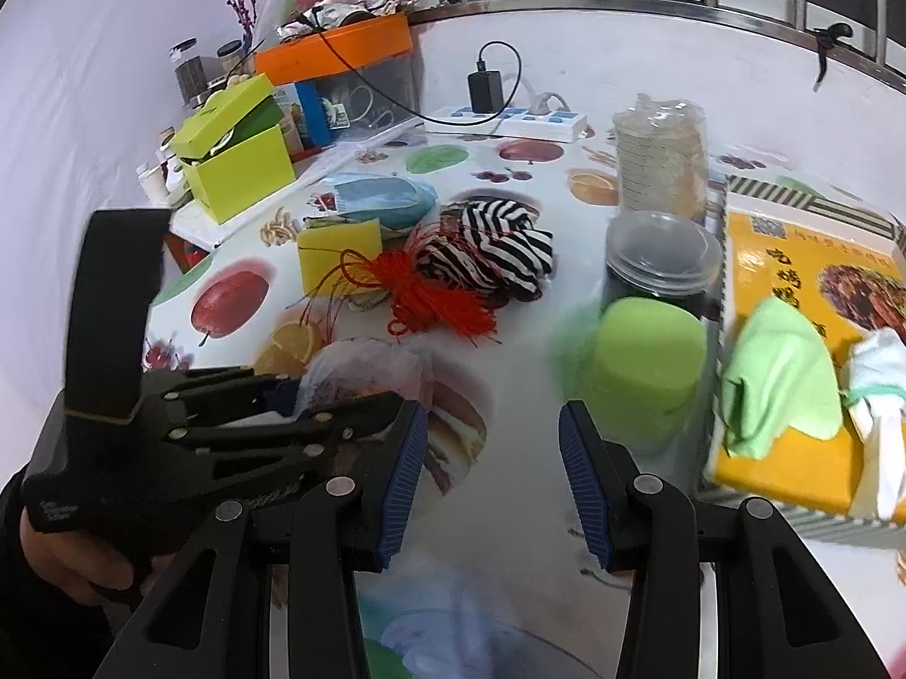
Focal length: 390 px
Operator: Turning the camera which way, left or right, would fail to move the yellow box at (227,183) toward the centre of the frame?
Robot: right
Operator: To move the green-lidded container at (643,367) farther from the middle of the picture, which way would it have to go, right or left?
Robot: right
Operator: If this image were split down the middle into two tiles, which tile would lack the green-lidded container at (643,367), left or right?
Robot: left
